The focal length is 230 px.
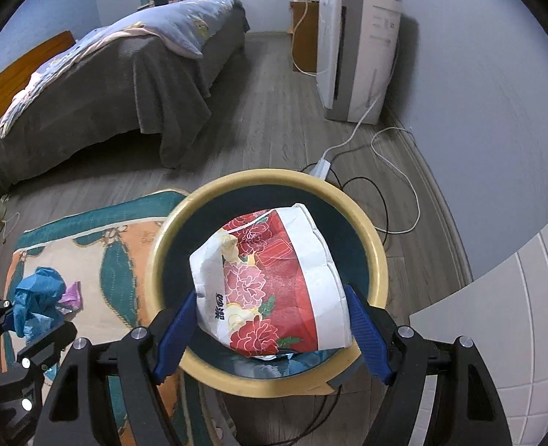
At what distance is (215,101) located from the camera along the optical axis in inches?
38.15

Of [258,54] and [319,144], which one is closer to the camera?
[319,144]

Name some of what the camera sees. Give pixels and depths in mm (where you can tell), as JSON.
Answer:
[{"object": "wad", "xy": [37, 299]}, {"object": "purple wrapper", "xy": [72, 295]}, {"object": "yellow-rimmed bin", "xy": [379, 277], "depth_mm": 203}, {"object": "white appliance", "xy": [360, 56], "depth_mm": 588}, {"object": "bed", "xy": [103, 89], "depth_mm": 477}]

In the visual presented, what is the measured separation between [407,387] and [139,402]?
0.248ft

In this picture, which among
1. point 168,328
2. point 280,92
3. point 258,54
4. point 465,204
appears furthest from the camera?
point 258,54

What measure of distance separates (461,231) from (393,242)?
0.650ft

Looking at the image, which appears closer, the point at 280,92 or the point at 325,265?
the point at 325,265

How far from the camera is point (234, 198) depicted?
29.4cm

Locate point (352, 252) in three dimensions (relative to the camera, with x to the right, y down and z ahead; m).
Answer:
(0.096, 0.036, 0.264)

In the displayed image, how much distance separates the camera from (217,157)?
2.346 feet

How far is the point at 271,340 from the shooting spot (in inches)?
3.92

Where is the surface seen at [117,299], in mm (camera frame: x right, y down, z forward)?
(-194, 93, 219)

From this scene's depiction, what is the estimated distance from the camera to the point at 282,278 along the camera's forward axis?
11.6 cm

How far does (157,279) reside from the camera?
211 millimetres

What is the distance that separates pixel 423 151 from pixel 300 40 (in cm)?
100.7

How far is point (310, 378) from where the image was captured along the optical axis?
0.155m

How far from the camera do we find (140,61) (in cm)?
41.9

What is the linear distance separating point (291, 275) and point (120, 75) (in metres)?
0.750
